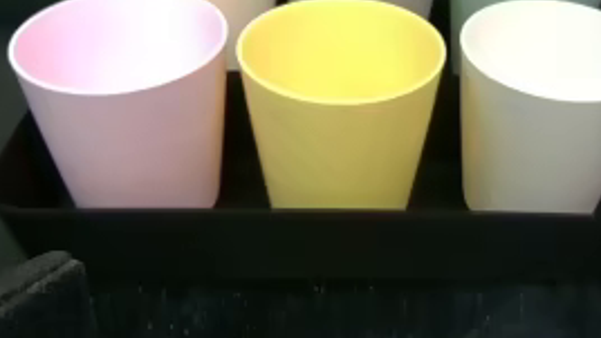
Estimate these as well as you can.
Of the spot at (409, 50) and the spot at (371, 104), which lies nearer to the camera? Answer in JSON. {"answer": "spot at (371, 104)"}
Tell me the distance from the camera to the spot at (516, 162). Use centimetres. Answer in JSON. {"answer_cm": 26.2}
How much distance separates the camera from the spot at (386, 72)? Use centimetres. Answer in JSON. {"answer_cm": 29.0}
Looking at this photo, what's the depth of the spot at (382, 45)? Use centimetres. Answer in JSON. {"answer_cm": 28.6}
